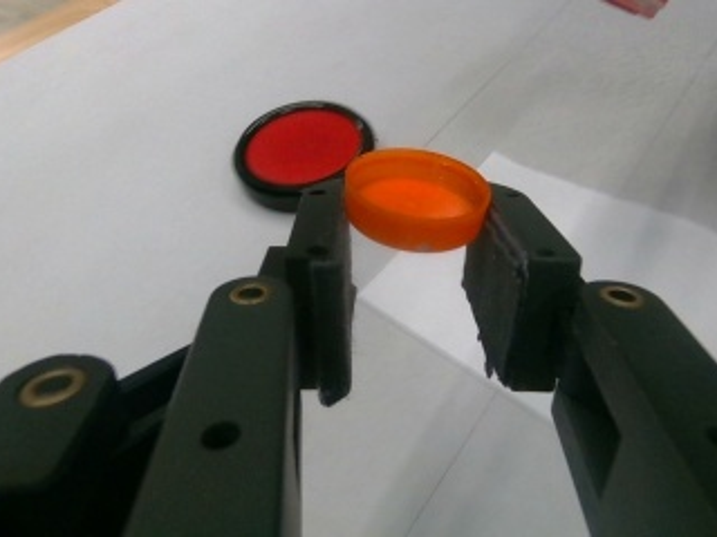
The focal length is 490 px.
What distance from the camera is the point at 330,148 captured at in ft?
0.762

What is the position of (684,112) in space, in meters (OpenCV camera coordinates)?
(0.165, -0.079, 0.238)

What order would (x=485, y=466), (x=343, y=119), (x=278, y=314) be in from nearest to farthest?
(x=278, y=314)
(x=485, y=466)
(x=343, y=119)

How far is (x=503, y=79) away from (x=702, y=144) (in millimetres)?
106

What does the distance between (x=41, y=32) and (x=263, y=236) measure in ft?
1.111

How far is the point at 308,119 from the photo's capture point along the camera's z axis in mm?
248

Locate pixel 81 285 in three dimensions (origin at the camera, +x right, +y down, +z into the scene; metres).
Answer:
(-0.120, 0.007, 0.215)

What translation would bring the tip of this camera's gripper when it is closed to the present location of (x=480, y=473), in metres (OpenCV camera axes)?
(0.030, 0.069, 0.043)

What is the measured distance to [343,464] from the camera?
157 millimetres

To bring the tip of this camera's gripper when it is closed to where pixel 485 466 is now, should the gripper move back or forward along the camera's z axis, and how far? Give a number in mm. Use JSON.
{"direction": "forward", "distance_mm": 44}

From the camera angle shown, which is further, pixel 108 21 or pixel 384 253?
pixel 108 21

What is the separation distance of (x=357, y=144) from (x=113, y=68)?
199mm

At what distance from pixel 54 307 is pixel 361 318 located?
0.431 feet

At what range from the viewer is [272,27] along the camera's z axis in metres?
0.334

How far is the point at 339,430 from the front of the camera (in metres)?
0.164

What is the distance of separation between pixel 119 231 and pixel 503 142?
0.190 meters

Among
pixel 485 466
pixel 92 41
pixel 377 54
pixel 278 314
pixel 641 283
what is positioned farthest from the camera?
pixel 92 41

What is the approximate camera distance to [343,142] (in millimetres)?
234

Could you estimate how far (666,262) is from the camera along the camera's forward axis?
187 millimetres

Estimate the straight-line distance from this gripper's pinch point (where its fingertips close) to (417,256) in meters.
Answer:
0.098

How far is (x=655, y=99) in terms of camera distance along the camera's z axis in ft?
0.809

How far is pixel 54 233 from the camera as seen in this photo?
0.236m

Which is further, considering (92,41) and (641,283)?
(92,41)

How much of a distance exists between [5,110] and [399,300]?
0.927ft

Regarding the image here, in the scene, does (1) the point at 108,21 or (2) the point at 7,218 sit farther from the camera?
(1) the point at 108,21

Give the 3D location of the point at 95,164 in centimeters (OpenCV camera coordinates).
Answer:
(-14.0, -5.6, 26.4)

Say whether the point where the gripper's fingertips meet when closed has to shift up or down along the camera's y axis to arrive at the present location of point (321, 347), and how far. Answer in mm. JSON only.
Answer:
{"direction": "down", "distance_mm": 17}
